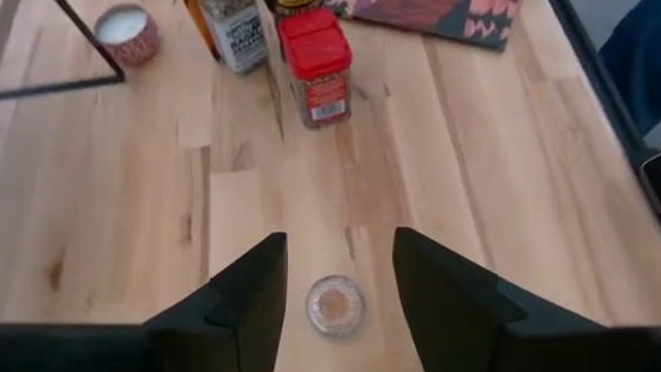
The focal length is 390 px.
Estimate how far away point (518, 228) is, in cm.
31.3
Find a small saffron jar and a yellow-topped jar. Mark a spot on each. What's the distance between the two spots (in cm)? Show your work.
Small saffron jar: pixel (317, 47), depth ~ 30.4 cm
Yellow-topped jar: pixel (295, 5), depth ~ 32.8 cm
Difference in the image plane ~ 4.8 cm
Depth difference = 32.8 - 30.4 = 2.4 cm
Total distance = sqrt(difference in the image plane**2 + depth difference**2) = sqrt(4.8**2 + 2.4**2) = 5.4 cm
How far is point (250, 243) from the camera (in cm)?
32.9
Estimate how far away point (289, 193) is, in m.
0.344
